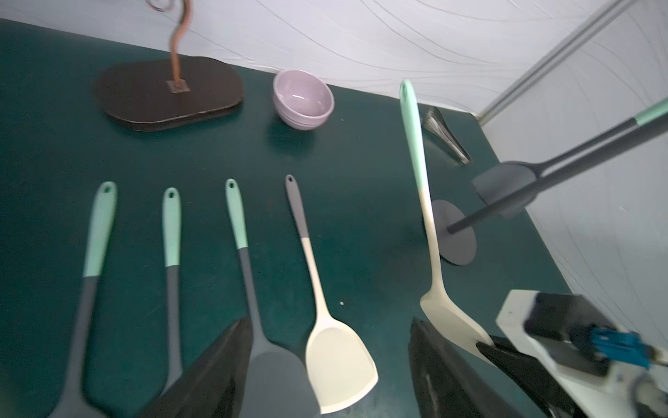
tip-to-spatula near (279, 395) offset (m):
left: 0.060, down: 0.225 and forward: 0.087
